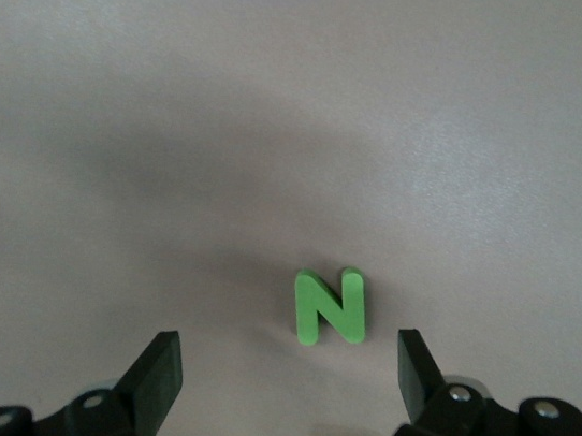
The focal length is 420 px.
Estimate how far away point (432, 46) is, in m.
0.176
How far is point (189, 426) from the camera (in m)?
0.191
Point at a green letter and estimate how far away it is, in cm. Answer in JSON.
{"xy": [330, 307], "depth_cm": 17.8}
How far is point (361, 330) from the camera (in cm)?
17.9
